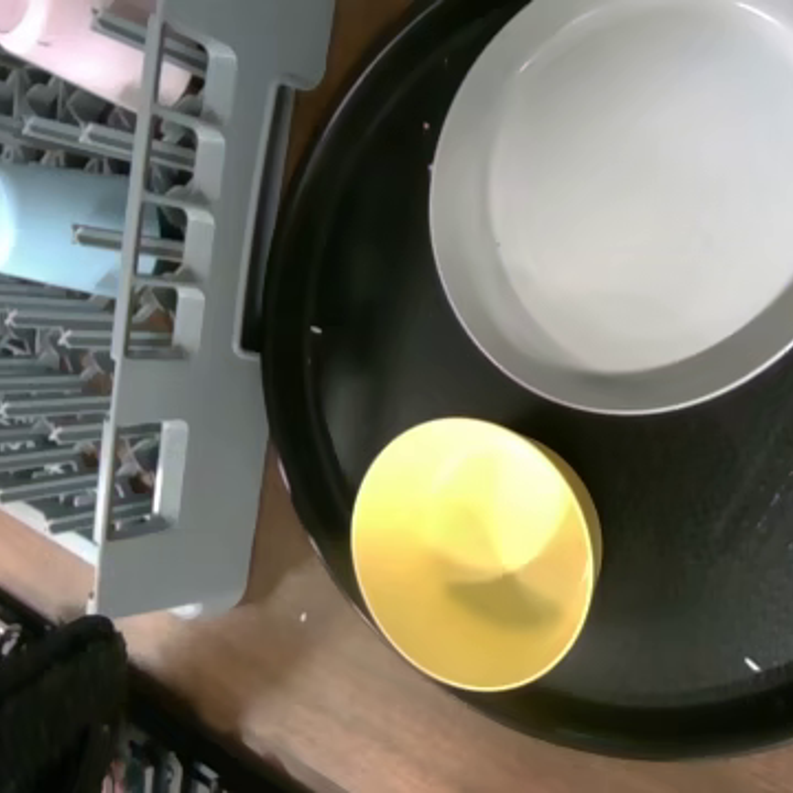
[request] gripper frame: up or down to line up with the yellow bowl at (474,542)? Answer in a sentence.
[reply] Shift down.
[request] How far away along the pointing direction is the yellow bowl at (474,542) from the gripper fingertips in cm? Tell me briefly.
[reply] 22.5cm in the pointing direction.
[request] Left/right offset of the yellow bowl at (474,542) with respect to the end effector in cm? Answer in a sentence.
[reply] It comes to 0.6cm right.
